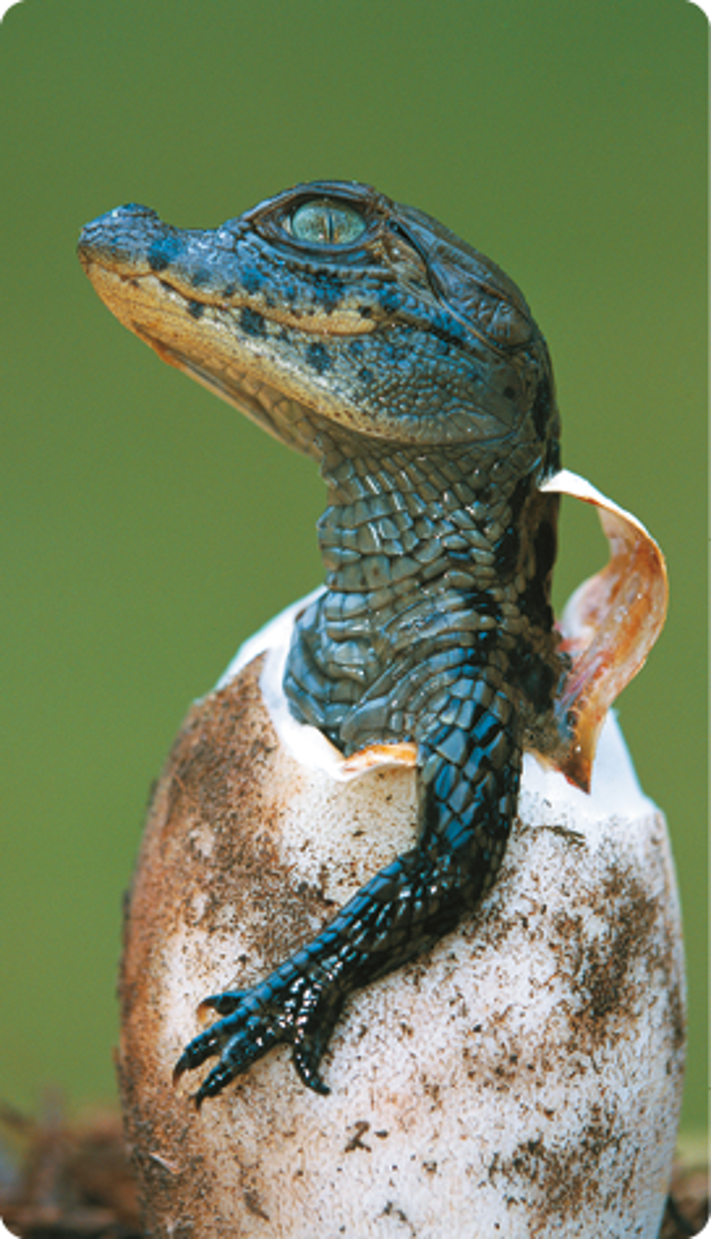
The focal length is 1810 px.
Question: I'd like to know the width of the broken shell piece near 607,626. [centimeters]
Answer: About 0.8 cm.

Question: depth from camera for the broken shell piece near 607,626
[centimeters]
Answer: About 14.3 cm.

